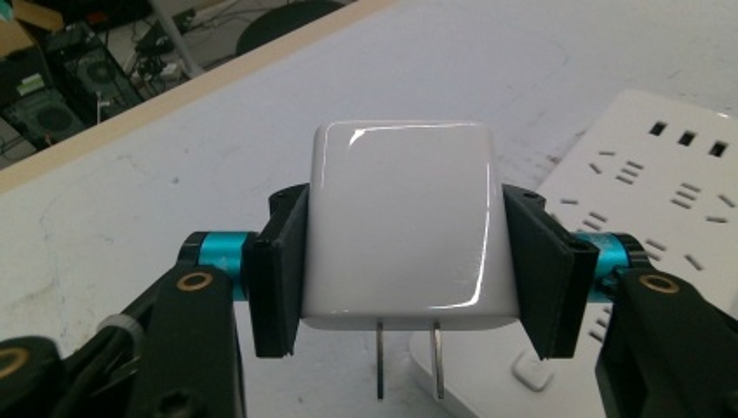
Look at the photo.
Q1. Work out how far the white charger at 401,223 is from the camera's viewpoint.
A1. 3.8 in

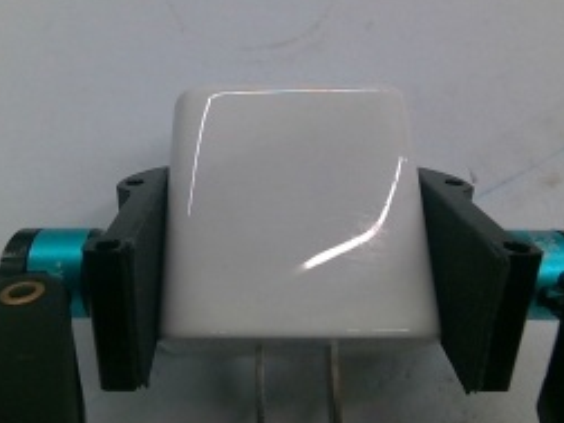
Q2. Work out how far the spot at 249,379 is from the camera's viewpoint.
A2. 3.9 in

